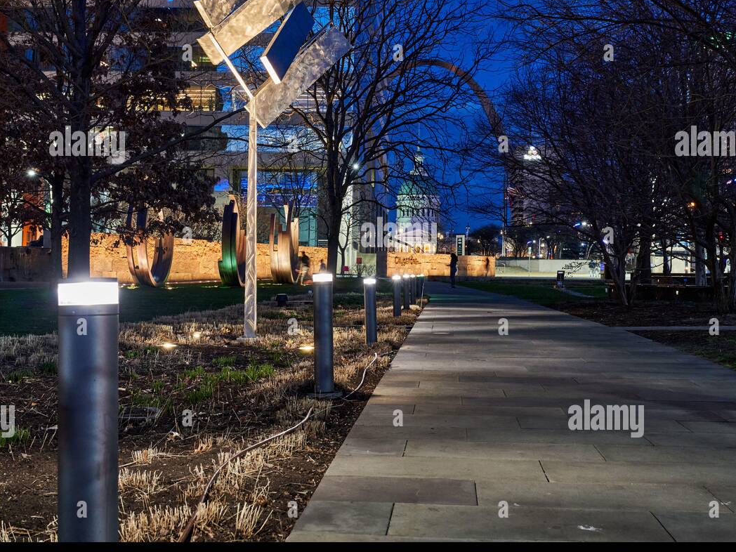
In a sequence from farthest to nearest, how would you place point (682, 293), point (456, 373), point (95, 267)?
point (95, 267) > point (682, 293) > point (456, 373)

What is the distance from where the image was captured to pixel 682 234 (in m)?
23.1

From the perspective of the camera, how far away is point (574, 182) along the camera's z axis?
2380 centimetres

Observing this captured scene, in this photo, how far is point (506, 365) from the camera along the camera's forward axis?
9.85m

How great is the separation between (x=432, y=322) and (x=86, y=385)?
14465mm

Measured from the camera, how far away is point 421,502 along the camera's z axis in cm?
407

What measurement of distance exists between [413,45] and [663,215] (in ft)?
26.7

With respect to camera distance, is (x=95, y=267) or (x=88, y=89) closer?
(x=88, y=89)

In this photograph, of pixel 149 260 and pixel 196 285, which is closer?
pixel 149 260

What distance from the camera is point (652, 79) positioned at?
15550mm

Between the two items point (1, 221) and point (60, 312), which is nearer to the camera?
point (60, 312)

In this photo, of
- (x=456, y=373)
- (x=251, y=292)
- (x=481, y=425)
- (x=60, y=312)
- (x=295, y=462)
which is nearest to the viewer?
(x=60, y=312)

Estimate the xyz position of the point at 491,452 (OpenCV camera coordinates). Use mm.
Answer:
(842, 1199, 5235)

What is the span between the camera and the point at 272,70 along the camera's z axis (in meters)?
11.9

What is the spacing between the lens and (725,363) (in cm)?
1010

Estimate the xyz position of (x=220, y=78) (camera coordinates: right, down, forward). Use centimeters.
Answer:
(-330, -444, 1748)

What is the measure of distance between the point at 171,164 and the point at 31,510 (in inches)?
663

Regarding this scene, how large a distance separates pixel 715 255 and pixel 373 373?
13223 mm

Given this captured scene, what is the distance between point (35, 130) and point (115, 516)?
17.7 m

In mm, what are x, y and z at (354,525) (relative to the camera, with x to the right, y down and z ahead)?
(-64, 1180, 3674)

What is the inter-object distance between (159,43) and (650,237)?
14660 millimetres

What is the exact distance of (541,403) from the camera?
7124 mm
